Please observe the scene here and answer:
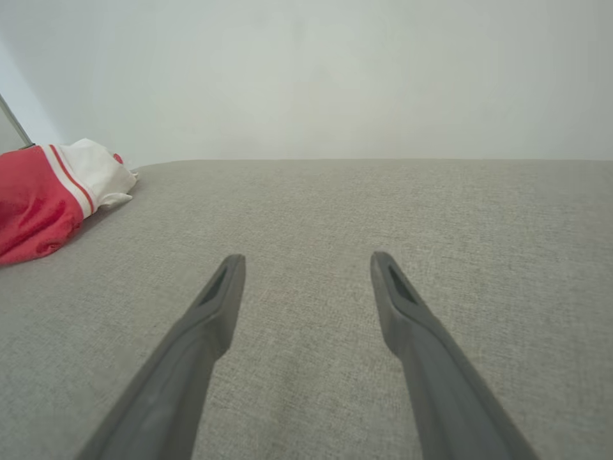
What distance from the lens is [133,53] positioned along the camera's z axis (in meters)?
0.670

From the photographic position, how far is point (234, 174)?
0.387m

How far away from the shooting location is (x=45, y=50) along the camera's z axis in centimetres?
78.2

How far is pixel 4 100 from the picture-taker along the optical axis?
0.907 meters

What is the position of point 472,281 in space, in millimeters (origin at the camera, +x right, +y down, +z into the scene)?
(92, 28, 167)

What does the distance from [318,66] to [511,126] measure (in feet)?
0.989

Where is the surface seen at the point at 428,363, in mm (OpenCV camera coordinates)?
(28, 31, 69)

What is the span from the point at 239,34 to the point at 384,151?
310mm

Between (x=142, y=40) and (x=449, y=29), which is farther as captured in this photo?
(x=142, y=40)

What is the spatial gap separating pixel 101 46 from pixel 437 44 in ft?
2.237

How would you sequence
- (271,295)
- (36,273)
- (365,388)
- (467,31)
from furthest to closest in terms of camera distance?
(467,31) → (36,273) → (271,295) → (365,388)

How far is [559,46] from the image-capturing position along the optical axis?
36.4 centimetres

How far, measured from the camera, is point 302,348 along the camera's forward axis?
0.517ft

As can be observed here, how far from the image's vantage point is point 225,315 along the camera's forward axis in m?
0.088

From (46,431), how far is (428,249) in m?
0.240

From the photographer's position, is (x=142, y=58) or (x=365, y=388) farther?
(x=142, y=58)

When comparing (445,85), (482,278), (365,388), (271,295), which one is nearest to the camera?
(365,388)

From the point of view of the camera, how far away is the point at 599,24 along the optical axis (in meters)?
0.337

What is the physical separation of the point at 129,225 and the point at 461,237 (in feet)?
1.013

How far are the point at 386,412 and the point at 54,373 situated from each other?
20.1cm

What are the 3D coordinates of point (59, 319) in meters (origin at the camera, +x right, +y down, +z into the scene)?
(-0.182, 0.066, 0.230)

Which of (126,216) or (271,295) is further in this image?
(126,216)

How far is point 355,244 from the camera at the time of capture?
217 millimetres
